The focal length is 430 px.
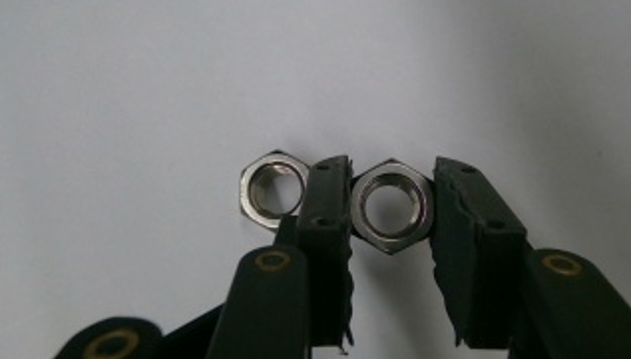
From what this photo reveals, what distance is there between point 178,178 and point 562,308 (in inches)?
4.37

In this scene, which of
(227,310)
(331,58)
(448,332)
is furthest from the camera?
(331,58)

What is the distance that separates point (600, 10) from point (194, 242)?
144mm

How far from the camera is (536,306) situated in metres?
0.064

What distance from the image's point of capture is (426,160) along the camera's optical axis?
0.122 metres

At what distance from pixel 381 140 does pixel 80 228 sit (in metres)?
0.096

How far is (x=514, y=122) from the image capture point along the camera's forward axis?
0.408 ft

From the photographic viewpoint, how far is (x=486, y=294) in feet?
0.245

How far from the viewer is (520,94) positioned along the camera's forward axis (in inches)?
4.95

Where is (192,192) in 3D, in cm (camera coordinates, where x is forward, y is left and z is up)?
(13.5, 3.7, -0.4)

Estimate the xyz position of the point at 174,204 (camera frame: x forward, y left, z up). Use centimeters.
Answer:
(13.6, 4.3, -0.7)

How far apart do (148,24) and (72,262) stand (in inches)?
3.16

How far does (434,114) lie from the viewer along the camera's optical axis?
5.06 inches

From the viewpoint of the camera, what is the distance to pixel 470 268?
0.248ft

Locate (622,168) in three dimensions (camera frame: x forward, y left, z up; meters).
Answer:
(0.117, -0.088, 0.003)

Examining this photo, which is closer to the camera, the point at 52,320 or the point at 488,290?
the point at 488,290

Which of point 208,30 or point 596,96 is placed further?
point 208,30

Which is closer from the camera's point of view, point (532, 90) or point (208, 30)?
point (532, 90)

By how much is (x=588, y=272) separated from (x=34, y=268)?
14.7 centimetres

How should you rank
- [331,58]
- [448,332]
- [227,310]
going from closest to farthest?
[227,310]
[448,332]
[331,58]

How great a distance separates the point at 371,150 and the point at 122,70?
0.088 meters

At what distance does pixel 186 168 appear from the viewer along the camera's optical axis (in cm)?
13.7

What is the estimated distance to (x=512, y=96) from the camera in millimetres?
126
